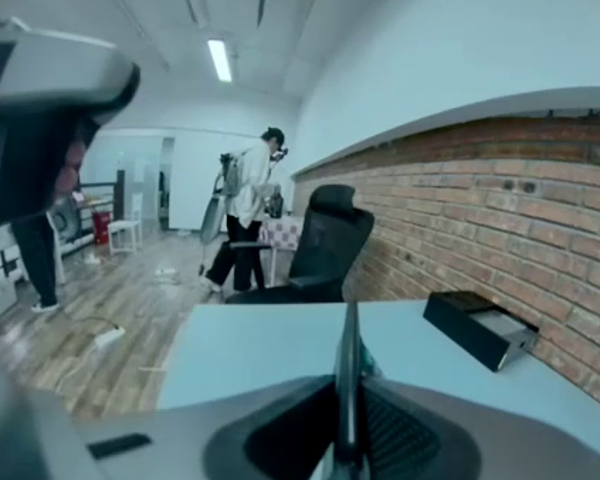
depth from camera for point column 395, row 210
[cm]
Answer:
101.7cm
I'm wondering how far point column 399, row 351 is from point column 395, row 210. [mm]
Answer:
811mm
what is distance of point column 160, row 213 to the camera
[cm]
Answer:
449.7cm
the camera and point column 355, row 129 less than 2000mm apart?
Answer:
Yes
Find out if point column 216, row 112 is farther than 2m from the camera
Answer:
Yes
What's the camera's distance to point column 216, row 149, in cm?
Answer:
414.0cm
